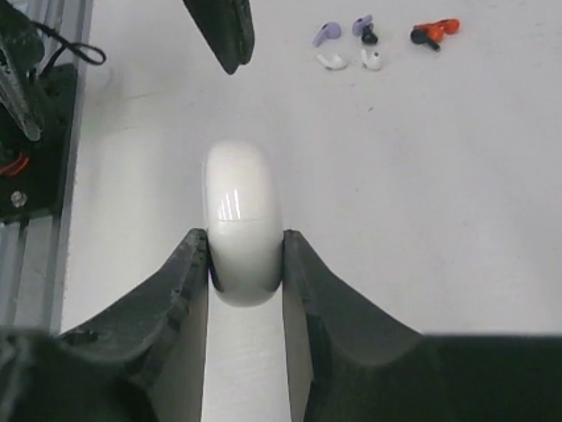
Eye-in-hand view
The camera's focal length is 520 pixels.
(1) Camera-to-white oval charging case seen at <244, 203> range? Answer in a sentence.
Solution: From where the picture was taken, the white oval charging case seen at <244, 203> is about 0.130 metres away.
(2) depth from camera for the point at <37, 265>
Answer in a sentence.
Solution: The depth of the point at <37, 265> is 0.404 metres.
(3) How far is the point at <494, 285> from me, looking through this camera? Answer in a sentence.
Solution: The point at <494, 285> is at a depth of 0.351 metres.
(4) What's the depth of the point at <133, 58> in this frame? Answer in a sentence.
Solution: As far as I can tell, the point at <133, 58> is 0.536 metres from the camera.
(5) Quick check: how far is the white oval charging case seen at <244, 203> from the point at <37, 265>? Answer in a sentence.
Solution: A straight line from the white oval charging case seen at <244, 203> to the point at <37, 265> would be 0.335 metres long.
